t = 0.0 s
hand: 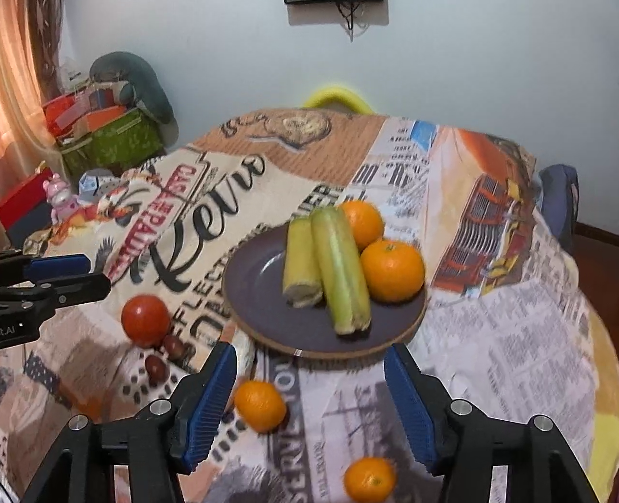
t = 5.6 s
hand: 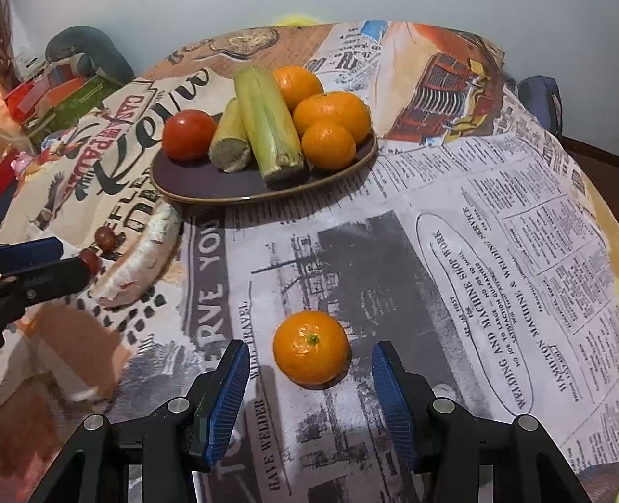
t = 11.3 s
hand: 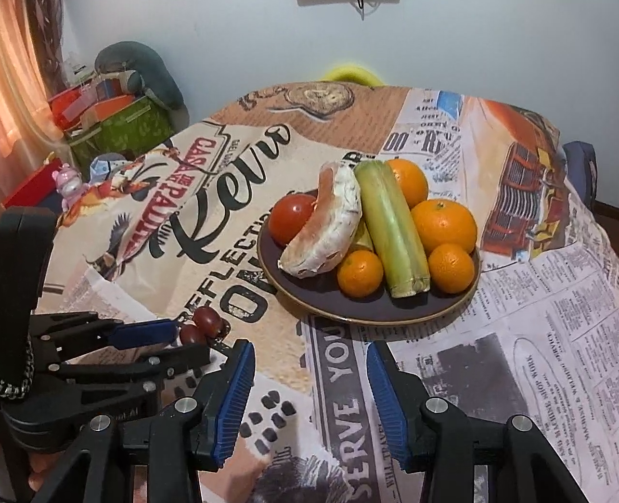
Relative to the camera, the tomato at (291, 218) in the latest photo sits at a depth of 9.3 in.
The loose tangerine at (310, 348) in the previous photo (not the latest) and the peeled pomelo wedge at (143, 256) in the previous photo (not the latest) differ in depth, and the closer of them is the loose tangerine.
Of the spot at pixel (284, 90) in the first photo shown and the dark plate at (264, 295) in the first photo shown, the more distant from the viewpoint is the spot at pixel (284, 90) in the first photo shown.
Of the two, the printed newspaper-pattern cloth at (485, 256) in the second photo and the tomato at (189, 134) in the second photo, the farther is the tomato.
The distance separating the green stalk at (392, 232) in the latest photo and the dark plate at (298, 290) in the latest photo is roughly 3.1 in.
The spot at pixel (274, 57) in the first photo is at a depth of 43.9 in.
